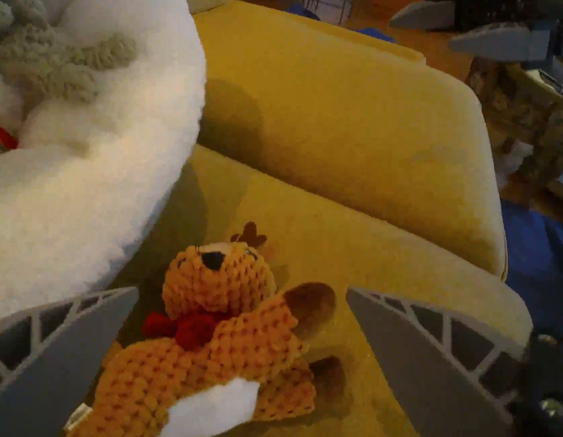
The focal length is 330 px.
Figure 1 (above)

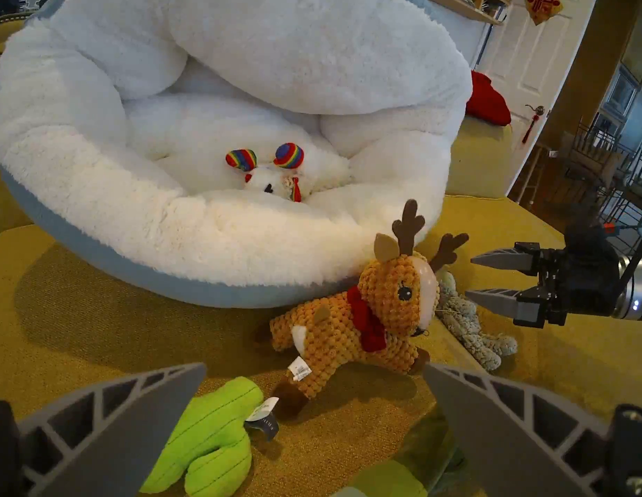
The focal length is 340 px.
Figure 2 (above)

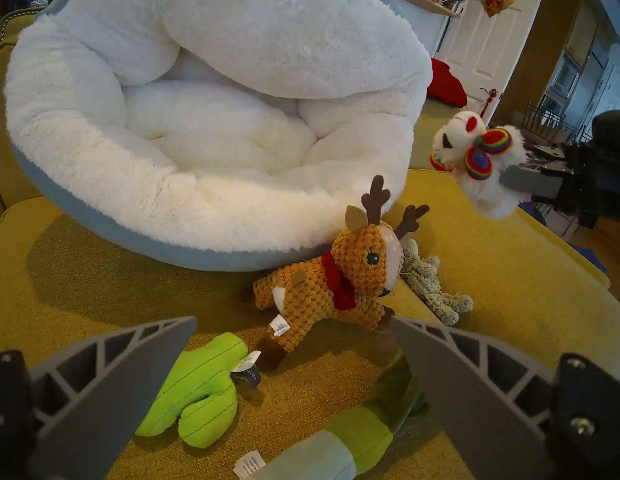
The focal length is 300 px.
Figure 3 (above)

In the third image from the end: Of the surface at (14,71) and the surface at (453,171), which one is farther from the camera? the surface at (453,171)
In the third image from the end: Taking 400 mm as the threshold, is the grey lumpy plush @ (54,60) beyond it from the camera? no
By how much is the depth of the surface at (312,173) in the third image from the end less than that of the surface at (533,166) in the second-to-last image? 2420 mm
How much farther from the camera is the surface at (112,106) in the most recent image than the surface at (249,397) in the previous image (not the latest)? 70 mm
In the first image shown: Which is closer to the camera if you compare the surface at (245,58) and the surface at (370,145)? the surface at (370,145)
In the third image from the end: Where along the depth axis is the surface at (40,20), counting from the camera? 187 mm
